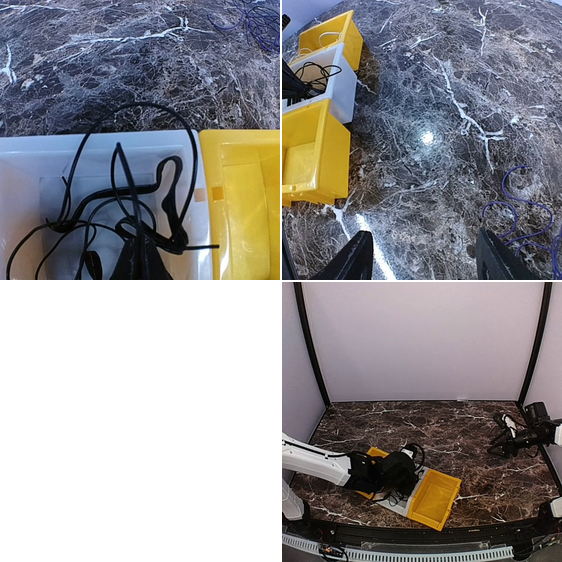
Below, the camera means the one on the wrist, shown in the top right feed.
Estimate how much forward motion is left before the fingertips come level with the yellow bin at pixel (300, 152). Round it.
0.21 metres
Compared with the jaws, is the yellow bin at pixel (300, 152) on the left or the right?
left
